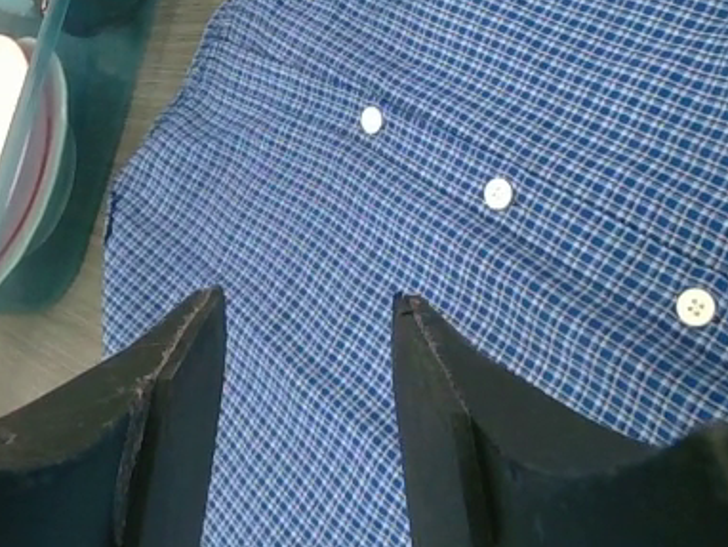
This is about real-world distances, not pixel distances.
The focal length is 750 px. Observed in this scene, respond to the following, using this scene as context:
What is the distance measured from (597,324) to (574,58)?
11.3 cm

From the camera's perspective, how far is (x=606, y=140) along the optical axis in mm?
295

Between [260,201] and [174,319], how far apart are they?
0.922 ft

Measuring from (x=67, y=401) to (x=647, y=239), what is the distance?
0.781 ft

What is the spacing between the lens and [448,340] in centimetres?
11.5

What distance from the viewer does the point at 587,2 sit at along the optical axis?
310 mm

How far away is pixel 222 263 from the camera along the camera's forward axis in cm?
40.9

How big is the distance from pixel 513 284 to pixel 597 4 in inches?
4.81

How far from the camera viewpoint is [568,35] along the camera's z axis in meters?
0.31

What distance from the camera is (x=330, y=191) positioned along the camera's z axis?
1.223 ft

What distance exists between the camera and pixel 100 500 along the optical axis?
0.221ft

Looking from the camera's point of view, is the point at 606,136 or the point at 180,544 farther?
the point at 606,136

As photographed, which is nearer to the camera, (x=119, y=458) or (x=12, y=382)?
(x=119, y=458)

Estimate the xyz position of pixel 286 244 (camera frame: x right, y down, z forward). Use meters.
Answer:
(-0.040, -0.015, 0.382)

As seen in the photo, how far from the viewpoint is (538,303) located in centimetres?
29.1

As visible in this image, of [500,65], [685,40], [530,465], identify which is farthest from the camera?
[500,65]

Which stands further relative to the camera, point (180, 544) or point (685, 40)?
point (685, 40)

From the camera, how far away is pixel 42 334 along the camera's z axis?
20.16 inches

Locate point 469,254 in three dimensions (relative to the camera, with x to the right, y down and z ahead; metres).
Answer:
(0.044, -0.008, 0.315)

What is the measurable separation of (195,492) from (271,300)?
0.26 metres

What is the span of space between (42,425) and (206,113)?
387 millimetres

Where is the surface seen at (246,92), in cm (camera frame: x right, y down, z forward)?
(-6.8, -10.6, 42.6)

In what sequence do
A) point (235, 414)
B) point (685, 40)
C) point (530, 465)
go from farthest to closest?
point (235, 414), point (685, 40), point (530, 465)
